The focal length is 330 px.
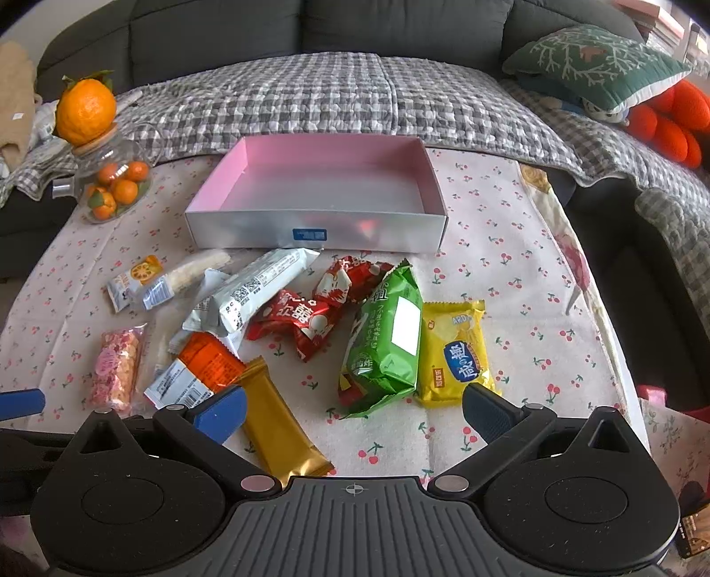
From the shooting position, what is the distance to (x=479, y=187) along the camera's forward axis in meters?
0.401

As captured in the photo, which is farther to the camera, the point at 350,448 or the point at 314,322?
the point at 314,322

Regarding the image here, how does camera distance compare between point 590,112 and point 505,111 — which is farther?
point 590,112

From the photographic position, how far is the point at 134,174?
0.381 m

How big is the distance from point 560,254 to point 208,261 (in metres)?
0.385

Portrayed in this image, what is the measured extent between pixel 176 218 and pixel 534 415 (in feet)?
1.412

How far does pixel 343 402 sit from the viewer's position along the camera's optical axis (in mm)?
217

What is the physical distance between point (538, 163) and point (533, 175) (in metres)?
0.029

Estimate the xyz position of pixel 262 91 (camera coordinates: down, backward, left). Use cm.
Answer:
(-35.3, -44.7, 15.3)

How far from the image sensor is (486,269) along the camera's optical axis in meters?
0.312

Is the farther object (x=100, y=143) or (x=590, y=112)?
(x=590, y=112)

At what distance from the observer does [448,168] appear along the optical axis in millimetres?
427

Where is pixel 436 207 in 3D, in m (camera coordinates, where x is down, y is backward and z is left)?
(-0.097, -0.310, -0.079)

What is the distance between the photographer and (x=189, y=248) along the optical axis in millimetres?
337

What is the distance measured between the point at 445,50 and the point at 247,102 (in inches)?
23.12

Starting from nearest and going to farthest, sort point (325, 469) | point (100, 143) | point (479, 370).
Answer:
1. point (325, 469)
2. point (479, 370)
3. point (100, 143)

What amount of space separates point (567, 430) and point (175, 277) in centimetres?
31.3

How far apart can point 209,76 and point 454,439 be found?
94.4cm

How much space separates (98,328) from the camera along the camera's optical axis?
0.271 metres

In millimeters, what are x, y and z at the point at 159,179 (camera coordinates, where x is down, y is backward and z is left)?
(-201, -431, 312)

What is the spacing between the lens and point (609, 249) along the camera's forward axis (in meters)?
0.505

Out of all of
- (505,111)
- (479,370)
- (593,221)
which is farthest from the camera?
(593,221)

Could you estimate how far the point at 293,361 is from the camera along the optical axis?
25.1 centimetres
